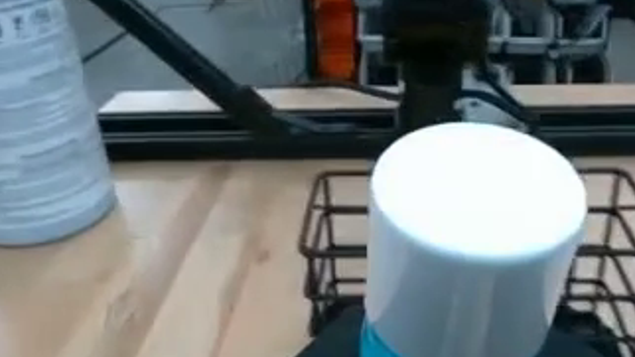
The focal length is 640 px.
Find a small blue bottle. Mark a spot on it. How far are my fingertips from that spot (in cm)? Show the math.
Where the fingertips would meet: pixel (431, 330), depth ≈ 10.9 cm
Small blue bottle: pixel (478, 192), depth ≈ 6.5 cm
Ahead = object depth - fingertip depth = 6.5 - 10.9 = -4.4 cm
Right of the fingertips ≈ 0.1 cm
Down from the fingertips ≈ -2.2 cm
Total distance = sqrt(ahead^2 + right^2 + down^2) = sqrt((-4.4)^2 + 0.1^2 + (-2.2)^2) = 4.9 cm
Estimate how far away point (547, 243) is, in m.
0.060
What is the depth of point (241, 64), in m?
3.225
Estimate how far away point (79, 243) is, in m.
0.455
